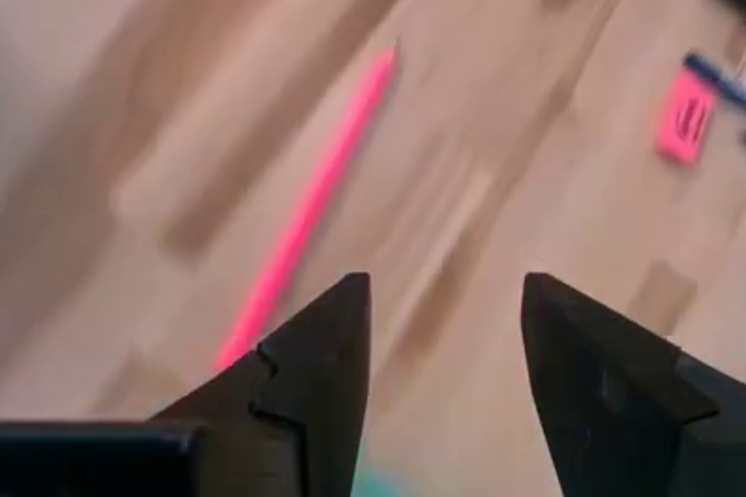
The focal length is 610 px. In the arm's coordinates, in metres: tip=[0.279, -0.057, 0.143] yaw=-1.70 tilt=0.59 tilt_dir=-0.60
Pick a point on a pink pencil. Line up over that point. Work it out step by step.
Pink pencil: at (274, 278)
Spot straight below the gripper: (316, 305)
Error right in the picture ~ -0.019 m
Error up in the picture ~ 0.012 m
Picture right, in the arm's axes = (cos(yaw), sin(yaw)) = (cos(-1.70), sin(-1.70)) = (-0.129, -0.992)
Picture up, in the arm's axes = (-sin(yaw), cos(yaw)) = (0.992, -0.129)
Move = error right * picture right + error up * picture up = -0.019 * (-0.129, -0.992) + 0.012 * (0.992, -0.129) = (0.014, 0.017) m
New position = tip + move = (0.279, -0.057) + (0.014, 0.017) = (0.293, -0.040) m
Length of the move = sqrt(0.014**2 + 0.017**2) = 0.022 m
Lined up already (within 0.02 m)? 0.022 >= 0.02, so no
